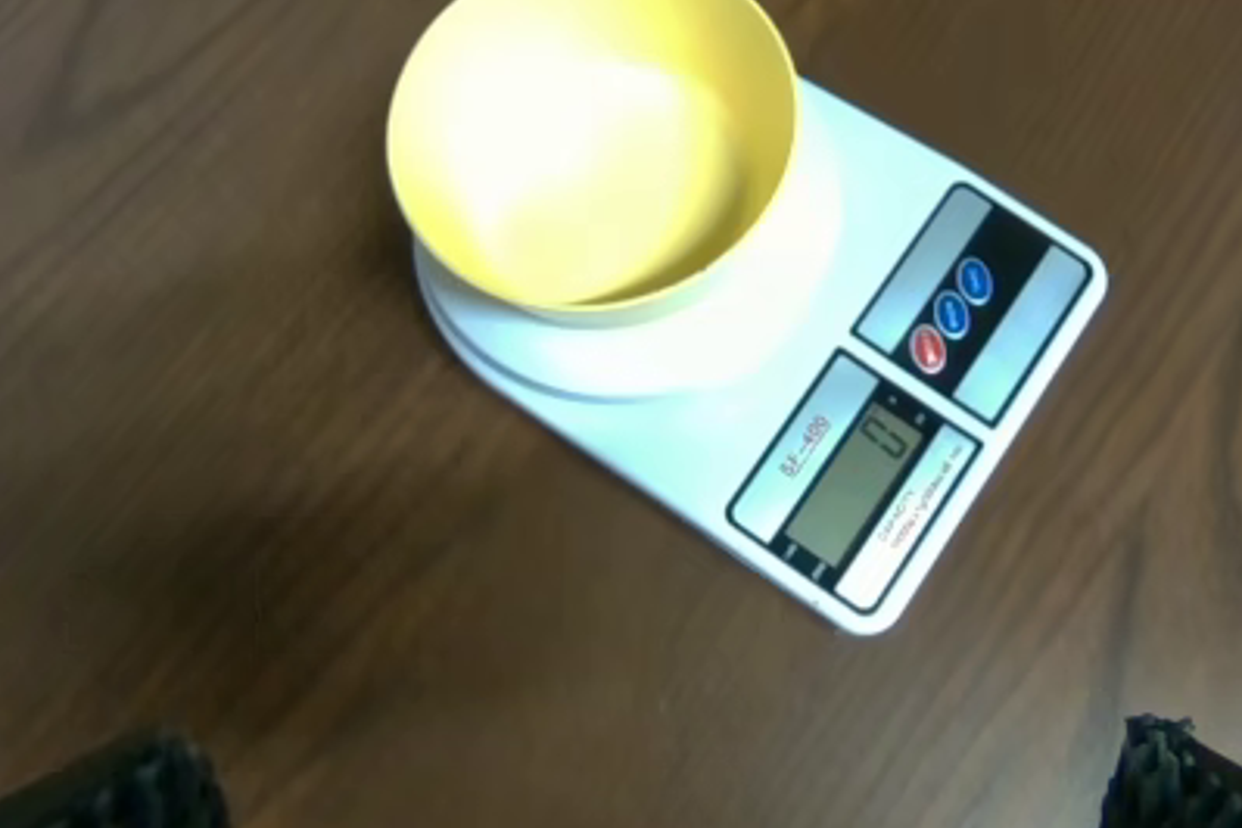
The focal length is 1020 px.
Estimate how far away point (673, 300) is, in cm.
28.8
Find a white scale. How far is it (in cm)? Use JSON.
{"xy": [807, 406], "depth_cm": 32.2}
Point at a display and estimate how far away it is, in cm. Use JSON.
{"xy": [885, 440], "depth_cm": 32.0}
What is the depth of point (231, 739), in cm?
32.5
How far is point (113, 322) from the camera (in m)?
0.375
